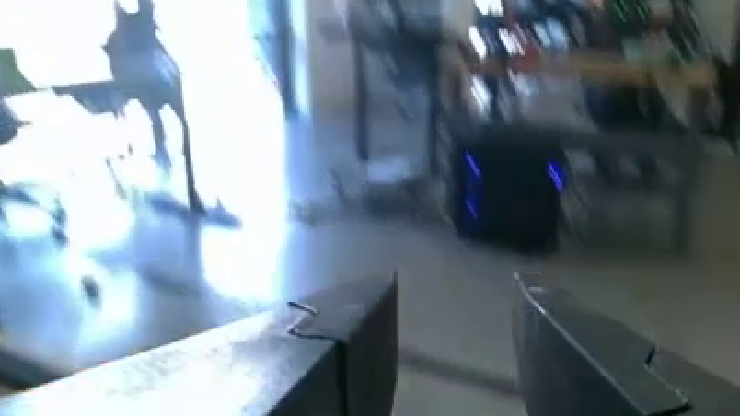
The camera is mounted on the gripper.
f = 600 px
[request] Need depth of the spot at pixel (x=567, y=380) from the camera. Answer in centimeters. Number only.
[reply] 8
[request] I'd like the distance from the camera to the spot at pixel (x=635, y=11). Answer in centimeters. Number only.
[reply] 301
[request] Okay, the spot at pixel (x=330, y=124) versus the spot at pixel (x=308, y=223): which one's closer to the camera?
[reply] spot at pixel (x=308, y=223)
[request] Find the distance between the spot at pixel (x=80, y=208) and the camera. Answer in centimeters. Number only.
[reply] 339
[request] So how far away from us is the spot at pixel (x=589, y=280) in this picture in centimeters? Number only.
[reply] 242
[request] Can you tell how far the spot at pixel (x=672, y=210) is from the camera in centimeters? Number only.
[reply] 270
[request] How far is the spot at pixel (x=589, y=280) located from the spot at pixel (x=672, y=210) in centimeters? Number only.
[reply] 64
